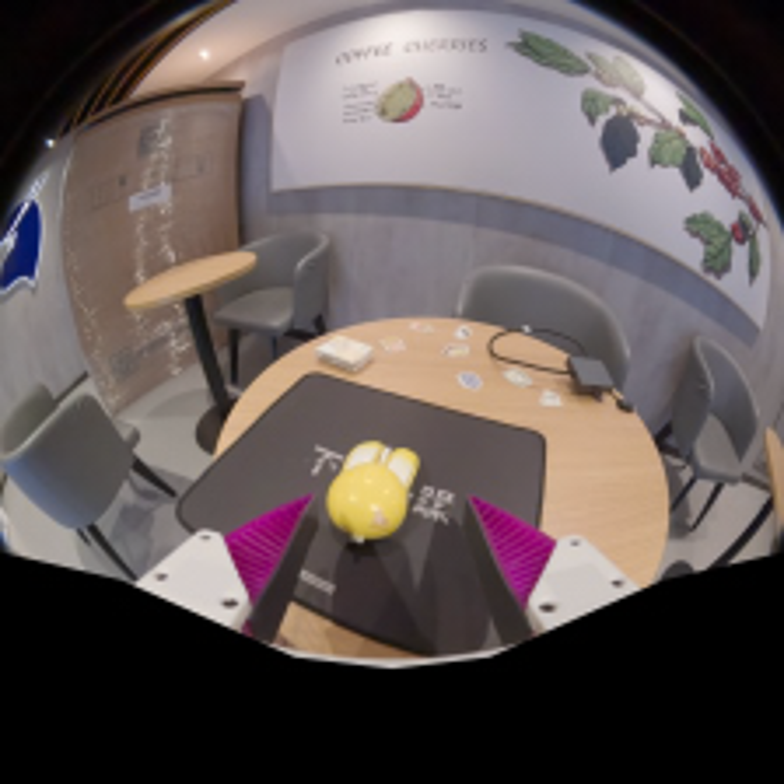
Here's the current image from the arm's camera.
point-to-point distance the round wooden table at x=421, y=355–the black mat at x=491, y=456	7.9 in
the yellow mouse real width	2.2 in
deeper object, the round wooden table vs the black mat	the round wooden table
